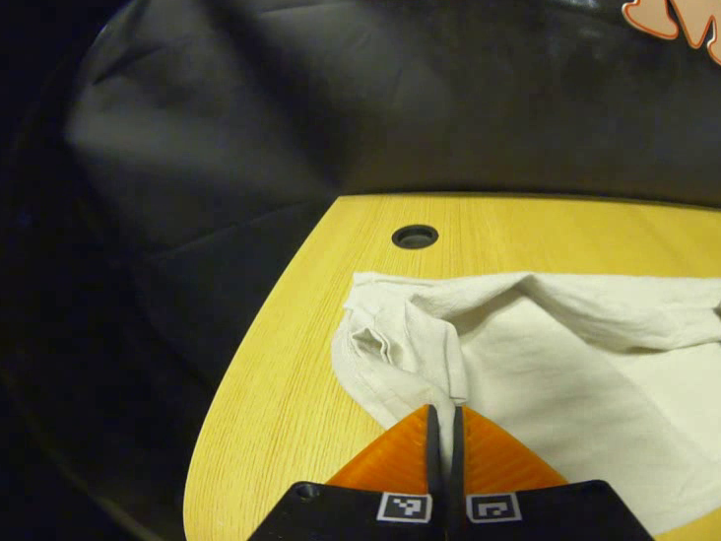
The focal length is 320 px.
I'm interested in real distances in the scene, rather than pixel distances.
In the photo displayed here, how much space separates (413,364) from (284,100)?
0.384 meters

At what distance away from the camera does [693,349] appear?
0.411ft

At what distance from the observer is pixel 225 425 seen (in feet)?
0.615

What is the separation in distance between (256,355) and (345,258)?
0.151 metres

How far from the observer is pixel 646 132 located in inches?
10.33

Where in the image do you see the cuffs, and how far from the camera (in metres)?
(395,344), 0.197 metres

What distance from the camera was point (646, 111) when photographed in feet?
0.790

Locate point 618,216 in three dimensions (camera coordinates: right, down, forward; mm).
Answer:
(341, -89, 316)

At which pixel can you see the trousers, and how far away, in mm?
(608, 366), 138 mm

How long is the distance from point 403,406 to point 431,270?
0.174m

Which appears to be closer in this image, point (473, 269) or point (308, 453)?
point (308, 453)

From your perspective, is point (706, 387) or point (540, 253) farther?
point (540, 253)

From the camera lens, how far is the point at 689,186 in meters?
0.287

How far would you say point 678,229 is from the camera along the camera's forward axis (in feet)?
0.873

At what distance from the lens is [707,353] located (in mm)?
116

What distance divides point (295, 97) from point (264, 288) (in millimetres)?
340

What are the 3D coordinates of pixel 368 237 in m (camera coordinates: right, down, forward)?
(0.009, -0.043, 0.367)

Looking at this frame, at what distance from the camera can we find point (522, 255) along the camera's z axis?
287 mm

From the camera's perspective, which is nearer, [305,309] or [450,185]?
[305,309]
